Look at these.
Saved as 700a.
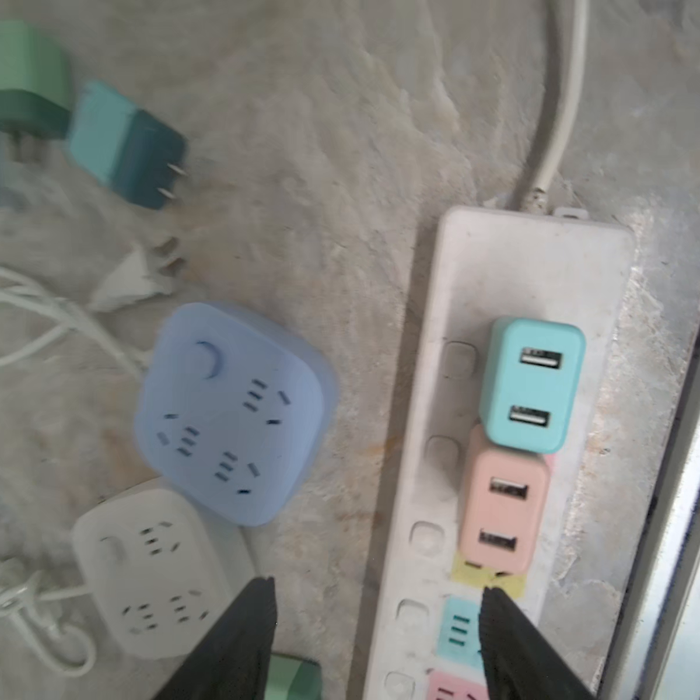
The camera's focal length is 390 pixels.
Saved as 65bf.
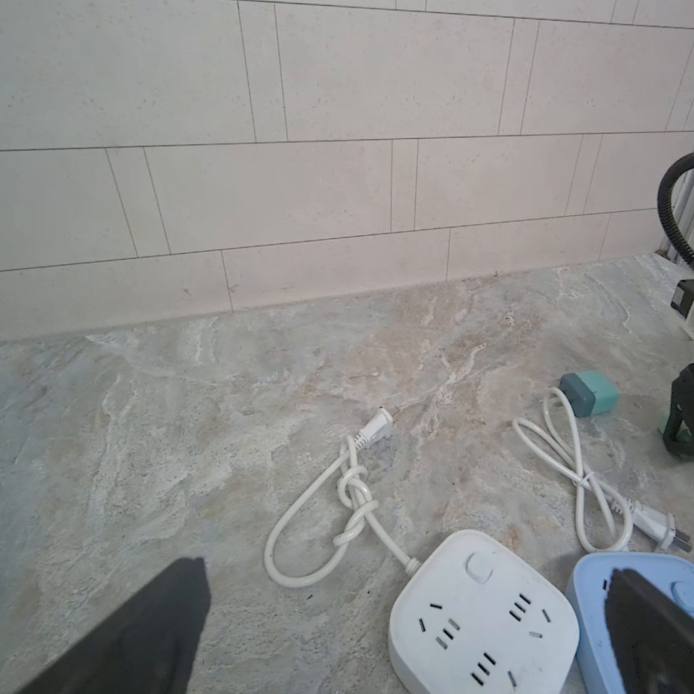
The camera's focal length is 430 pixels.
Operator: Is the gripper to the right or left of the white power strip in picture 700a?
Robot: Left.
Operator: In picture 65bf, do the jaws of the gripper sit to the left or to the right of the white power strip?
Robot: Left.
